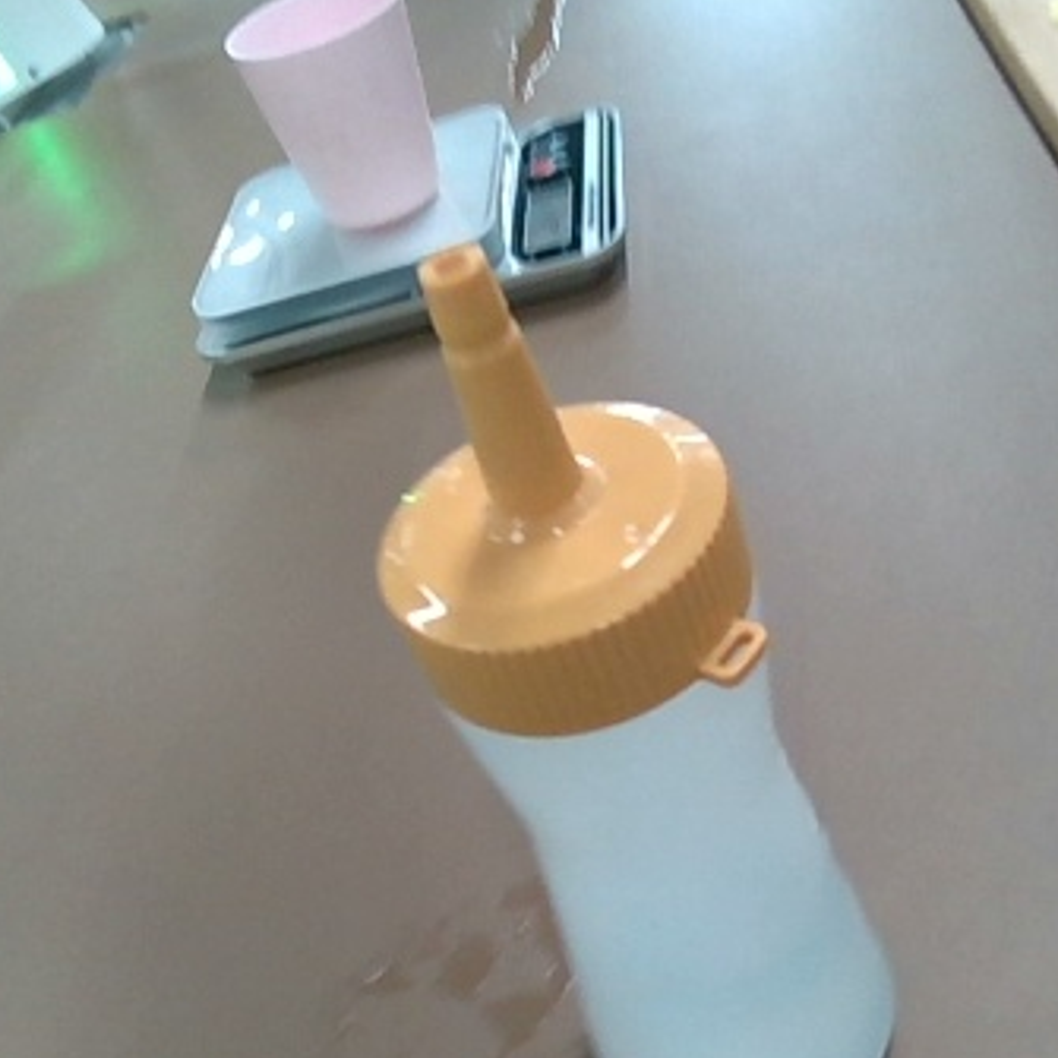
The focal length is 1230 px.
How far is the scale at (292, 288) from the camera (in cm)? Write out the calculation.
Physical size ≈ 20.2 cm
Opposite edges: (199, 284), (621, 173)
Size in the image = √((621 - 199)² + (284 - 173)²) = 436 px
Distance from the camera = focal length · physical size / size in the image = 1230 · 20.2 / 436 = 57.0 cm
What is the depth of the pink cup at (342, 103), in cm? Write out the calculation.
Physical size ≈ 6.7 cm
Opposite edges: (267, 121), (421, 85)
Size in the image = √((421 - 267)² + (121 - 85)²) = 158 px
Distance from the camera = focal length · physical size / size in the image = 1230 · 6.7 / 158 = 52.2 cm
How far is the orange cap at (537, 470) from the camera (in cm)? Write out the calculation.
Physical size ≈ 6.3 cm
Opposite edges: (481, 255), (605, 725)
Size in the image = √((605 - 481)² + (725 - 255)²) = 486 px
Distance from the camera = focal length · physical size / size in the image = 1230 · 6.3 / 486 = 15.9 cm
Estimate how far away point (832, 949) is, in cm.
23.8
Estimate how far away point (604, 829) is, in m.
0.191
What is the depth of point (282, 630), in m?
0.436
